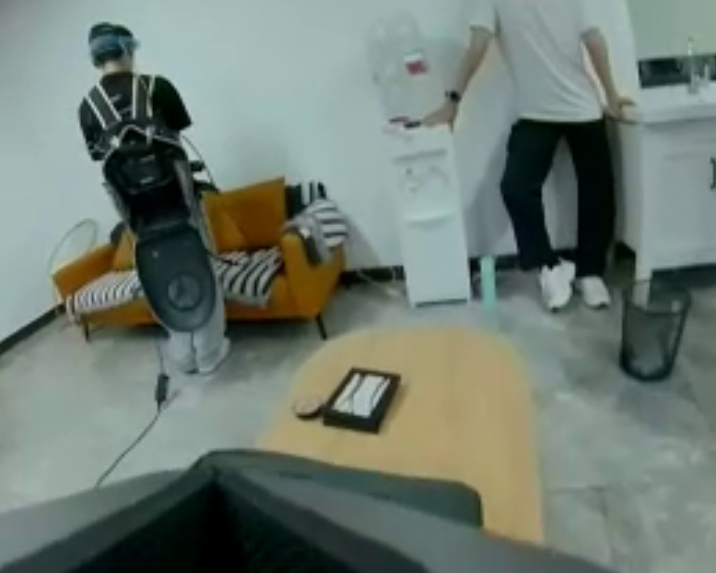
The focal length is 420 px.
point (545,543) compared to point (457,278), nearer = point (545,543)
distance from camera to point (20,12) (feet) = 6.1
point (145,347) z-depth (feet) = 6.8
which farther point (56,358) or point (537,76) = point (56,358)
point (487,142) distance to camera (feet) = 6.4
